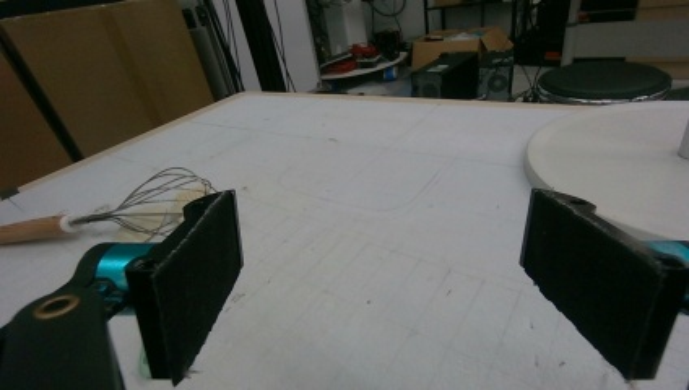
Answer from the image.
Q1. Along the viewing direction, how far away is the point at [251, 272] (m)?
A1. Seen from the camera, the point at [251, 272] lies at a depth of 0.237m.

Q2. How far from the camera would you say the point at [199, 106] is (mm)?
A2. The estimated depth of the point at [199, 106] from the camera is 2080mm.

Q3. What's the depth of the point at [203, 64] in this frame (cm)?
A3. The depth of the point at [203, 64] is 213.5cm.

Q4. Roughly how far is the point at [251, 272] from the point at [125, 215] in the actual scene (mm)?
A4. distance from the point at [251, 272] to the point at [125, 215] is roughly 182mm

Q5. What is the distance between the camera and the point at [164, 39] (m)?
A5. In this image, the depth of the point at [164, 39] is roughly 1.852m.

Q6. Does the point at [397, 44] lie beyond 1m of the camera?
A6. Yep.

